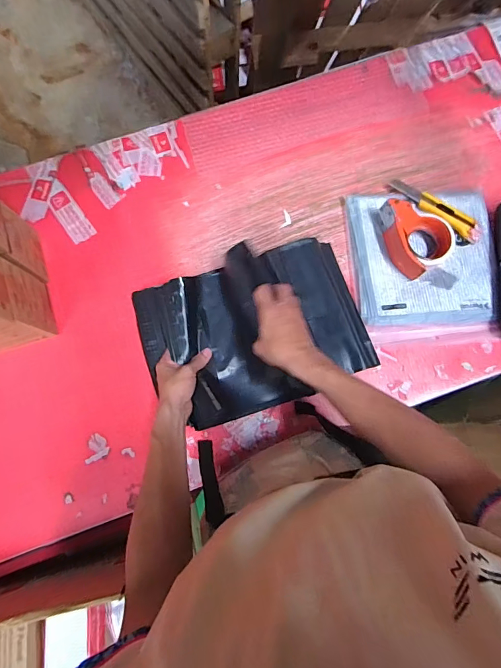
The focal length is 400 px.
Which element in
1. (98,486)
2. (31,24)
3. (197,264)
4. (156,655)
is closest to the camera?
(156,655)

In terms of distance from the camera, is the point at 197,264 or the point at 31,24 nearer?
the point at 197,264

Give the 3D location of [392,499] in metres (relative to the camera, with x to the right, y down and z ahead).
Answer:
(0.118, 0.138, 0.332)

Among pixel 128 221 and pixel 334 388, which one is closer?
pixel 334 388

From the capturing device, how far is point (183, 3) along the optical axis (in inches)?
45.61

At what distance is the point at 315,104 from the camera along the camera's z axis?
83.4 centimetres

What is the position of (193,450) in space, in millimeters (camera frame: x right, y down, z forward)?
(-100, 204, 698)

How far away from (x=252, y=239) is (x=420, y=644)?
2.176 ft

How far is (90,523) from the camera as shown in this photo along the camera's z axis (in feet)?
2.210

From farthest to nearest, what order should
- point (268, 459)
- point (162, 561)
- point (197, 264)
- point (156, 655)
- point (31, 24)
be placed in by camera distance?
point (31, 24) > point (197, 264) > point (268, 459) > point (162, 561) > point (156, 655)

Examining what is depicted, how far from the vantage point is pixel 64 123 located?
1813mm

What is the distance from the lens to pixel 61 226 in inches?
30.57

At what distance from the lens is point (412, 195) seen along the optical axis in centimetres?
78.1

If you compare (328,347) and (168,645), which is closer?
(168,645)

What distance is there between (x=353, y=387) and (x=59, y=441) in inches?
20.80

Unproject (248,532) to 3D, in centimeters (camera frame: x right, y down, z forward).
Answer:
(-0.2, 18.8, 37.9)

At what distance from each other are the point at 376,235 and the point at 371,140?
215mm

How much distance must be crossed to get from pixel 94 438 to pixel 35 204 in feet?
1.529

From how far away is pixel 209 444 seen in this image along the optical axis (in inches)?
26.60

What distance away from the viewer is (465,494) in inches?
15.18

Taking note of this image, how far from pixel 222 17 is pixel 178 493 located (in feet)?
4.520

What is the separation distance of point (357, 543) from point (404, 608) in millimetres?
63

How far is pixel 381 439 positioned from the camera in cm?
44.7
